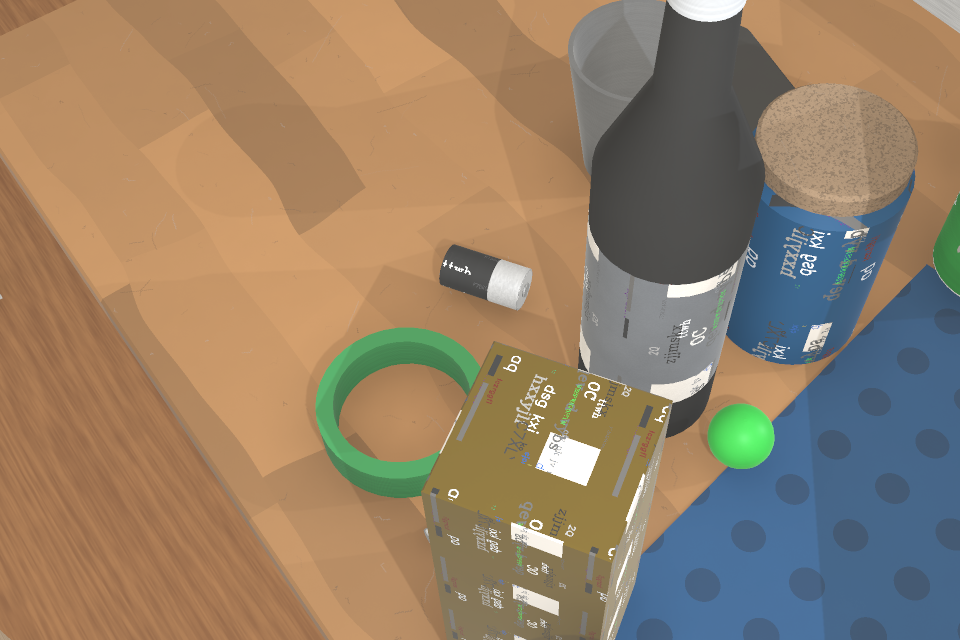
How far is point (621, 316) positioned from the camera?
56.3 cm

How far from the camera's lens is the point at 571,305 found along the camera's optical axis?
705 mm

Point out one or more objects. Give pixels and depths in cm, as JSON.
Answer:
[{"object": "box", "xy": [542, 501], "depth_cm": 42.5}, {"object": "ball", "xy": [740, 436], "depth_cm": 61.4}]

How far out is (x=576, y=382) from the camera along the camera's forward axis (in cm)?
45.2

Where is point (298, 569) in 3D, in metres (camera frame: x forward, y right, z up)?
(0.618, -0.095, -0.131)

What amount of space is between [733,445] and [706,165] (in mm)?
191

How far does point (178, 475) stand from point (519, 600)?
46.70 inches

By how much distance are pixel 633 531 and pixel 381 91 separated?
0.437 meters

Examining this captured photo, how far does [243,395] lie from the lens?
67.8cm

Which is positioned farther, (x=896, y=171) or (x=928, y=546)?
(x=928, y=546)

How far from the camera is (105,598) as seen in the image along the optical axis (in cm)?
149.3

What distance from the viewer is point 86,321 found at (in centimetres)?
173.0

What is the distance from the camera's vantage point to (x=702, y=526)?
2.043ft

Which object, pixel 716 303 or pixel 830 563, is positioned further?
pixel 830 563

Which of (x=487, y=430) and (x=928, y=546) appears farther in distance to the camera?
(x=928, y=546)

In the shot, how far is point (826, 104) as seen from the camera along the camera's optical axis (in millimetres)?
586

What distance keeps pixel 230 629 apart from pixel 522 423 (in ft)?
3.701

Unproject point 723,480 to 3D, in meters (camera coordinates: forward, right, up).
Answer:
(0.637, 0.132, -0.087)
